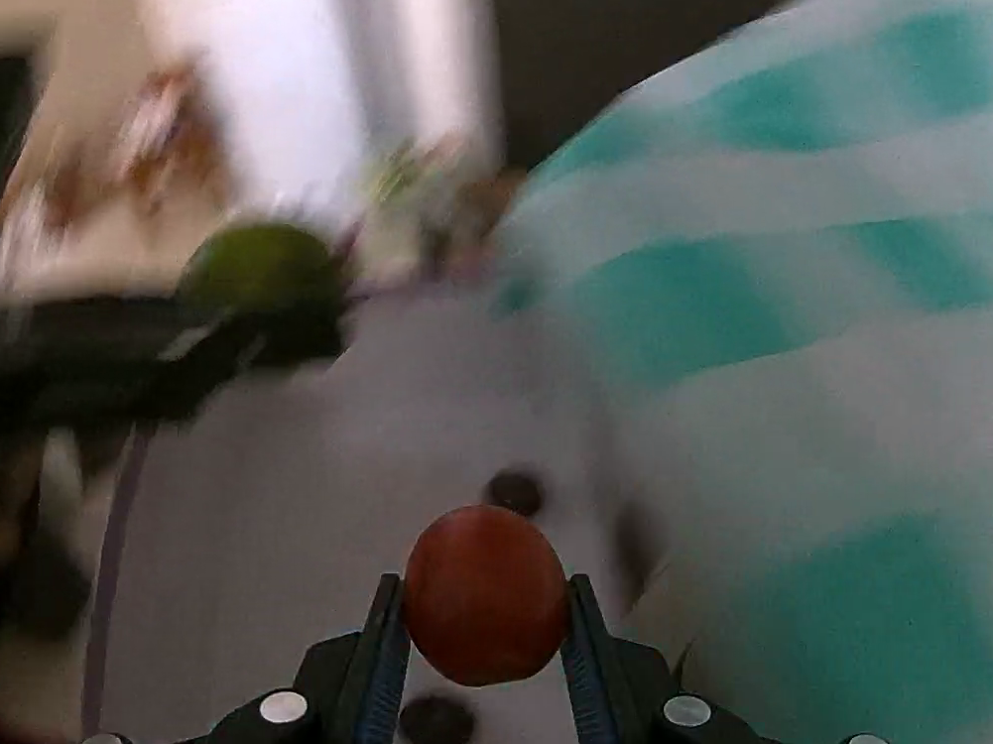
Direction check: does moving the green fruit at [250, 267] to the larger dark round fruit at [487, 584] mean going left or right in the image? Return JSON. -> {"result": "right"}
does moving the green fruit at [250, 267] to the larger dark round fruit at [487, 584] mean bringing it closer to the camera or farther from the camera? Return JSON. -> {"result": "closer"}
Up or down in the image: which way must the larger dark round fruit at [487, 584] move to reach the green fruit at [250, 267]? Return JSON. -> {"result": "up"}
Can you tell me if the larger dark round fruit at [487, 584] is too wide for a gripper that opens to 1 cm? Return JSON. -> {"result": true}
